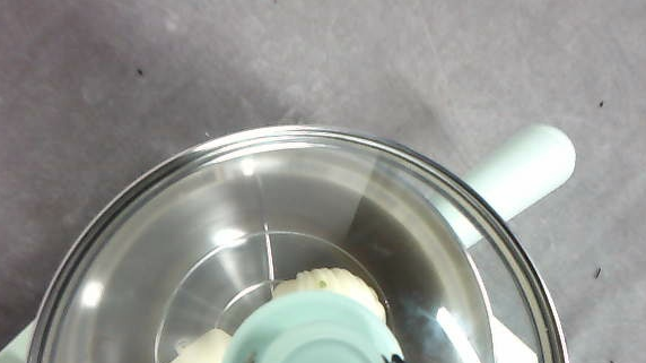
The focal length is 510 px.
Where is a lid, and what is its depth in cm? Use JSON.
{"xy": [212, 235], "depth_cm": 20.5}
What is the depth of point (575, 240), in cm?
36.2
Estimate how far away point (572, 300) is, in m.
0.356
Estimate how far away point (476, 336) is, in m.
0.190
